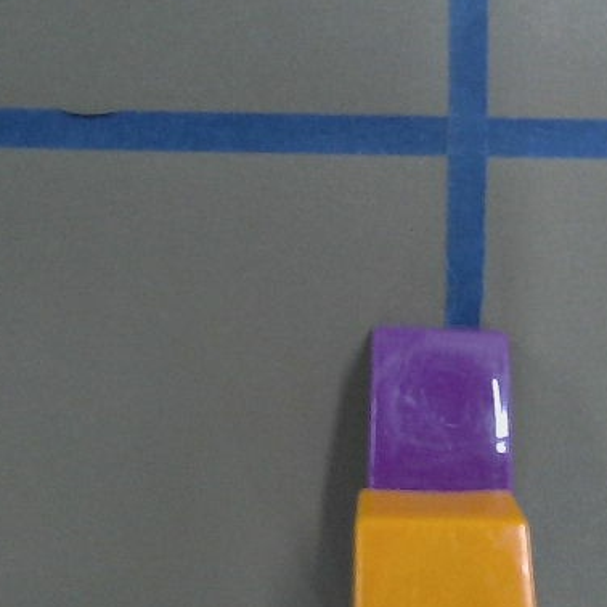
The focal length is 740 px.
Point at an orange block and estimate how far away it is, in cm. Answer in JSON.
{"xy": [444, 601], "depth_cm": 13.4}
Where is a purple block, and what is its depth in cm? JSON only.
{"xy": [440, 381], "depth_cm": 16.9}
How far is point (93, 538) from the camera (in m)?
0.192
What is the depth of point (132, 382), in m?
0.191
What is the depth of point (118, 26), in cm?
18.8
